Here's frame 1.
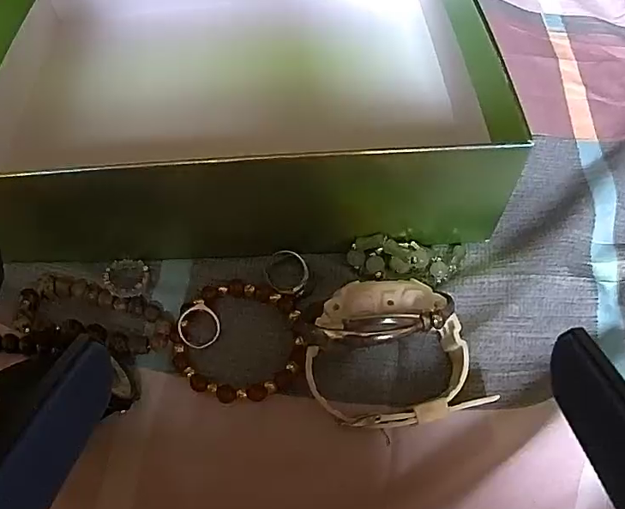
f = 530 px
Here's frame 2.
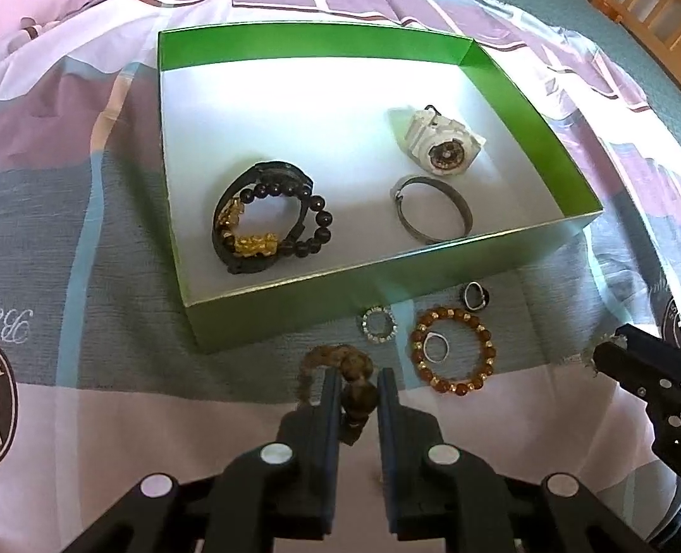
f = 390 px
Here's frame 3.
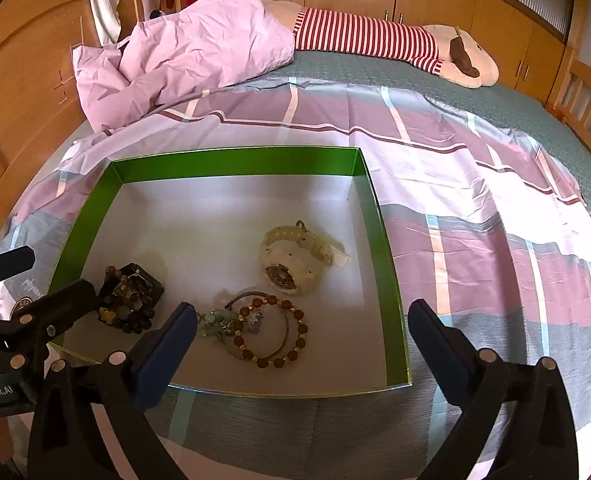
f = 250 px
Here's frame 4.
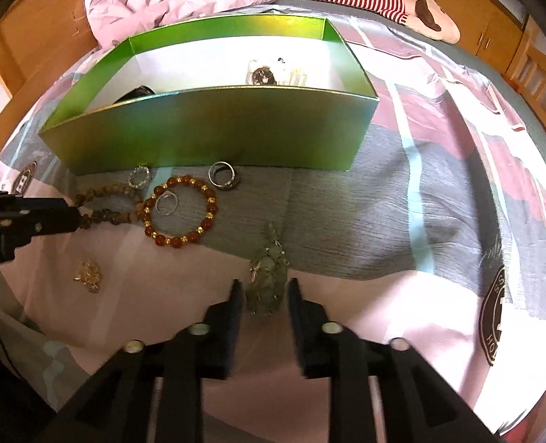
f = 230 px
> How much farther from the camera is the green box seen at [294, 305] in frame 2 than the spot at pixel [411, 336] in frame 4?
6.1 centimetres.
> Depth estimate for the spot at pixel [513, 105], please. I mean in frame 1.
About 19.2 centimetres.
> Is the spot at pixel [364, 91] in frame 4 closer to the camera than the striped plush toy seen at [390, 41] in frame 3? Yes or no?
Yes.
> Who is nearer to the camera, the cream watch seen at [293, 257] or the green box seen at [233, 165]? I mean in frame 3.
The cream watch.
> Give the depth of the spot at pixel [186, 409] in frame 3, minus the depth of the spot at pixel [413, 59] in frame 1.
-14.7 centimetres.
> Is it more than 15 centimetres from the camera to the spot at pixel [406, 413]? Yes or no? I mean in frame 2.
No.
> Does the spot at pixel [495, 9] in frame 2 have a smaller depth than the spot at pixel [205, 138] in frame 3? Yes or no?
No.
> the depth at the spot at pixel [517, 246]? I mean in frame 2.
About 22.2 centimetres.
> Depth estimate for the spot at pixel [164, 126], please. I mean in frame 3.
About 38.0 centimetres.
